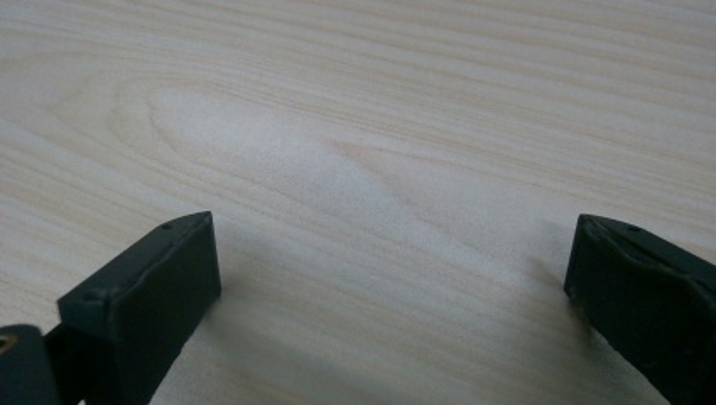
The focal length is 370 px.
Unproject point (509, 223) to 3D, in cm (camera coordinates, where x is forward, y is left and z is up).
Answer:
(10.7, -4.4, -0.6)

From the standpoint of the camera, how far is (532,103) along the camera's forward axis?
0.127m

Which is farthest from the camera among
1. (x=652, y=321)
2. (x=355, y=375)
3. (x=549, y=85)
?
(x=549, y=85)

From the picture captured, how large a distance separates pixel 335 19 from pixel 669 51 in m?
0.129

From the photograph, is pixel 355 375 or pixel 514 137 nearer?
pixel 355 375

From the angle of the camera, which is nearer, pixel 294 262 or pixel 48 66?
pixel 294 262

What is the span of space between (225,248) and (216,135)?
4.0cm

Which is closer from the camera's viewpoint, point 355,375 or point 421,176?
point 355,375

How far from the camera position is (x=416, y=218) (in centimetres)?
10.8

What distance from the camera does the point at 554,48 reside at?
13.9 cm

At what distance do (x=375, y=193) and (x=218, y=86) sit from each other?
0.071 metres

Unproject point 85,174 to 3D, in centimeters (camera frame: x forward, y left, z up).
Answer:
(11.6, 8.7, 0.9)

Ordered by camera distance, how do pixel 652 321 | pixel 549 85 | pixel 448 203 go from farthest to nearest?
pixel 549 85 → pixel 448 203 → pixel 652 321

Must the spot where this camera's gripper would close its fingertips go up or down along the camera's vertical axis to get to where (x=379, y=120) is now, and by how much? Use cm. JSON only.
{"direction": "up", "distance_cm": 3.4}

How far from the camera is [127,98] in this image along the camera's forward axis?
0.130m

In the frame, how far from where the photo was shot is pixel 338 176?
0.115 m

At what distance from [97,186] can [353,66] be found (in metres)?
0.094

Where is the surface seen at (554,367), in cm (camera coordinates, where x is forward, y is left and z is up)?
(9.0, -4.9, -4.1)

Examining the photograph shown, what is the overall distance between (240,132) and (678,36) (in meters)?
0.169

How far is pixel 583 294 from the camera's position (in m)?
0.080

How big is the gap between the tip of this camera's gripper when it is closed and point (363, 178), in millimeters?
16

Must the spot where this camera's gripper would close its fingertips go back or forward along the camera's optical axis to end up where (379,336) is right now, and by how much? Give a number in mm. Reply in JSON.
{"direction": "back", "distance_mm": 19}

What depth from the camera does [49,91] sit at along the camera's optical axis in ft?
0.431

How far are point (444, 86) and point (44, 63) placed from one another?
15.0cm

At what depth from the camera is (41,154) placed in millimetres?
119

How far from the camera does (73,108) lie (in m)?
0.128

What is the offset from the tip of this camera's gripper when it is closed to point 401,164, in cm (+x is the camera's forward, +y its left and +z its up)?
(0.4, -0.5, 1.8)
